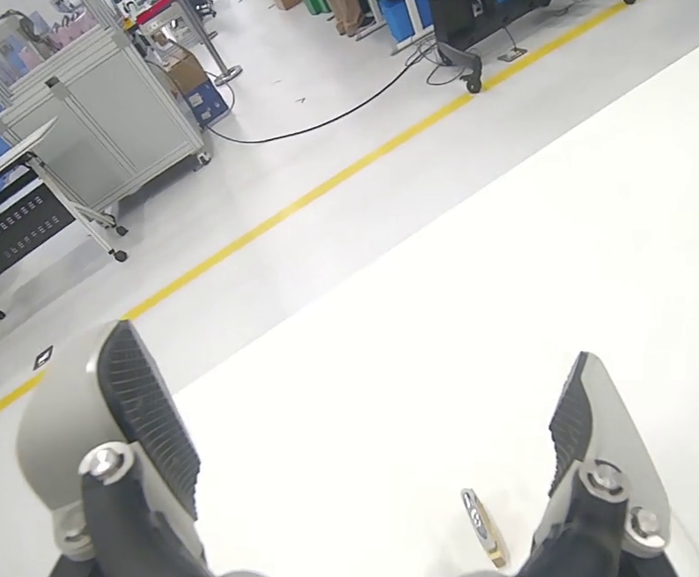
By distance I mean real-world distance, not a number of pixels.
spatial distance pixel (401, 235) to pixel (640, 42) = 143 cm
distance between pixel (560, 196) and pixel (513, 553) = 36 cm
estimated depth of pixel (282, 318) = 165 cm
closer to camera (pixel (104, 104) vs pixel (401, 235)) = Pixel (401, 235)
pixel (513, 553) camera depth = 26 cm
